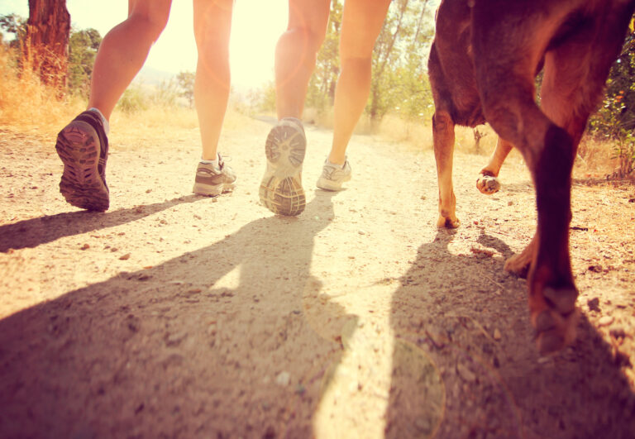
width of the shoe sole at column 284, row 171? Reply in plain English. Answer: In reality, the shoe sole at column 284, row 171 is 98 mm wide.
